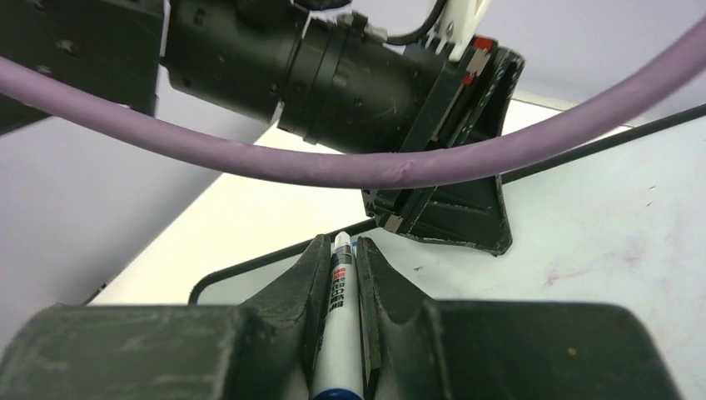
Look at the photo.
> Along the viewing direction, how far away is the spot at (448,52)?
Approximately 14.8 cm.
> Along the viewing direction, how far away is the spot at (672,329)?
Approximately 24.2 cm.
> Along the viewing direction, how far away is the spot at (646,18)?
Approximately 43.8 cm.
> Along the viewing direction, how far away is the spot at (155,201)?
Approximately 65.4 cm.
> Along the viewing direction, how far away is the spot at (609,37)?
Approximately 48.0 cm.
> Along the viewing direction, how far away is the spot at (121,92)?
Approximately 12.6 cm.
